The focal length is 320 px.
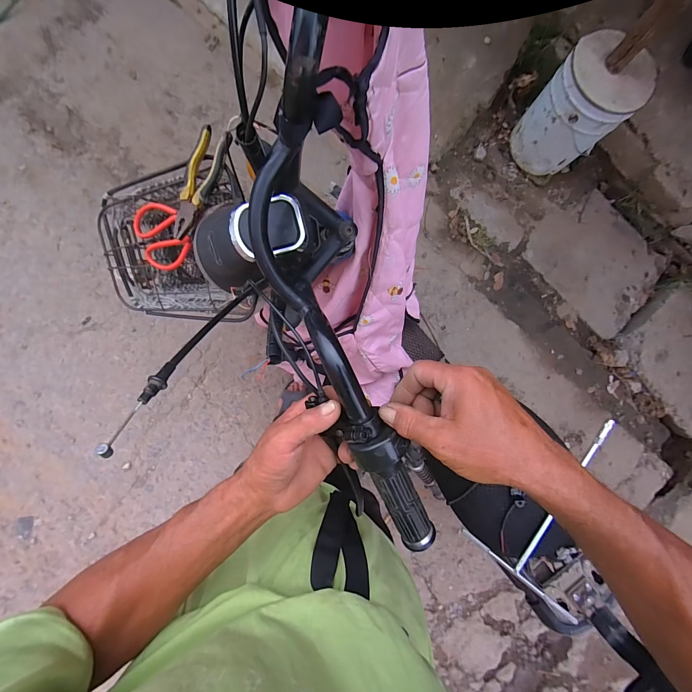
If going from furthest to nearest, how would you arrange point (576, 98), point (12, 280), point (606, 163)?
point (606, 163), point (12, 280), point (576, 98)

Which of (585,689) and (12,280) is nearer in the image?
(12,280)

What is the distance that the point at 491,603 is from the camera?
1431 mm

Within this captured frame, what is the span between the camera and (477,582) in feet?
4.641

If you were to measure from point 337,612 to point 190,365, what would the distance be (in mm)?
1167

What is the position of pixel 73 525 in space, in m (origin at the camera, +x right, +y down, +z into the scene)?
(-1.030, 0.677, 1.222)

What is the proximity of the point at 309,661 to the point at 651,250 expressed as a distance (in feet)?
6.904

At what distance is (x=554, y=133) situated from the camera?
1223 mm

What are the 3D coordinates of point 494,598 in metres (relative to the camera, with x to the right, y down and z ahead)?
(0.656, 1.116, 1.432)

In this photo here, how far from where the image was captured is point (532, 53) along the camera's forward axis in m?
1.412

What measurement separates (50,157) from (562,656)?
3.110 metres

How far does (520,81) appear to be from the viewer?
4.660ft

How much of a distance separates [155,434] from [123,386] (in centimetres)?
22.1

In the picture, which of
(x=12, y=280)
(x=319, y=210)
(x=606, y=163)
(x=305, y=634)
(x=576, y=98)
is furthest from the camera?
(x=606, y=163)

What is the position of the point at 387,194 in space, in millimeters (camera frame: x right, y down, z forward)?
(56, -201, 430)

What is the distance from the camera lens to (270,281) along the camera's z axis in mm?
311

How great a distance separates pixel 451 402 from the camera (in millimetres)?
254

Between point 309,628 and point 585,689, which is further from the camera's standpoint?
point 585,689

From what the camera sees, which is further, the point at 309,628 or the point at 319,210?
the point at 319,210

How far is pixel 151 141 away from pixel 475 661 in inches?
103.13

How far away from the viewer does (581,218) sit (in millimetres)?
1496

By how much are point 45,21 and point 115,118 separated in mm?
500

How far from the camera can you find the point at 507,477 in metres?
0.230
